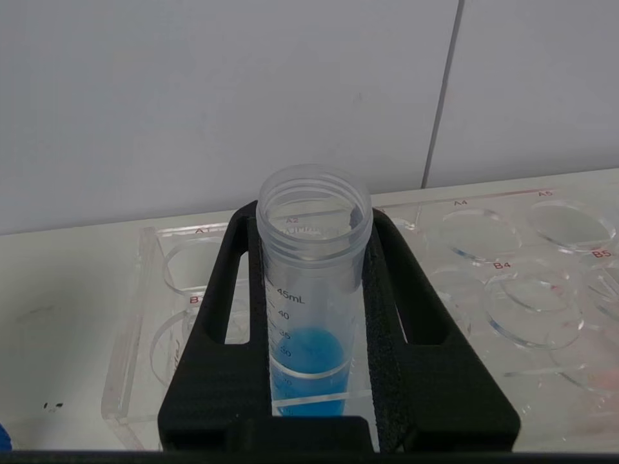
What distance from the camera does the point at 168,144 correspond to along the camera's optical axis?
263 millimetres

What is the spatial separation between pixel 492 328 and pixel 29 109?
0.951 feet

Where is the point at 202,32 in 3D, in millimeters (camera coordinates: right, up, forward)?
(-59, 109, 222)

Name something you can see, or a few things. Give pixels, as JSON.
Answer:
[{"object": "upright blue-pigment test tube", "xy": [313, 283]}]

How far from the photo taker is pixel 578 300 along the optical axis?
24.1 centimetres

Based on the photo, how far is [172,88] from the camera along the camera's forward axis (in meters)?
0.240

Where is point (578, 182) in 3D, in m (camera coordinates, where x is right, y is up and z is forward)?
(0.200, 0.037, 0.327)

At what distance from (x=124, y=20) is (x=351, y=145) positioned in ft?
0.515

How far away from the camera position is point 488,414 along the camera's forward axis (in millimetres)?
67

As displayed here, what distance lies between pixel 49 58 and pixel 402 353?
0.243m

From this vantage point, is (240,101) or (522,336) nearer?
(522,336)

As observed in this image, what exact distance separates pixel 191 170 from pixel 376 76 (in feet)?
0.440

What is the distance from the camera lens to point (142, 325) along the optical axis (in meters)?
0.233

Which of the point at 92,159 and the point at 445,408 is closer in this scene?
the point at 445,408

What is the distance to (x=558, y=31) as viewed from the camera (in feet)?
0.849

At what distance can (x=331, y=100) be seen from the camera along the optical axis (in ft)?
0.860

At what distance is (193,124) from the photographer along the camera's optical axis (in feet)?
0.845

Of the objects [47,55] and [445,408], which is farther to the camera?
[47,55]
